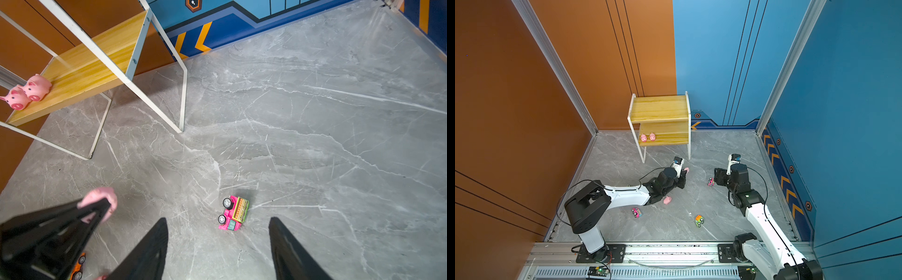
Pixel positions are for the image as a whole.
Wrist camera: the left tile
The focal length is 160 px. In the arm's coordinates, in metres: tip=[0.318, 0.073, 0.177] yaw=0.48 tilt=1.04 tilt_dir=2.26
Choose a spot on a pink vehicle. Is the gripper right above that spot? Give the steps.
Pink vehicle: pixel (233, 213)
Where the gripper would land: (253, 230)
Gap right in the picture ~ -0.023 m
Gap up in the picture ~ 0.020 m
Picture right, in the arm's axes = (cos(yaw), sin(yaw)) = (cos(0.48), sin(0.48)) = (0.887, 0.462)
Picture up, in the arm's axes = (-sin(yaw), cos(yaw)) = (-0.462, 0.887)
Move = gap right * picture right + gap up * picture up = -0.023 * (0.887, 0.462) + 0.020 * (-0.462, 0.887) = (-0.030, 0.007) m
New position = tip + move = (0.318, 0.073) + (-0.030, 0.007) = (0.288, 0.080) m
Length of the move = sqrt((-0.030)**2 + 0.007**2) = 0.031 m
Lined up (within 0.02 m)? 0.031 >= 0.02, so no
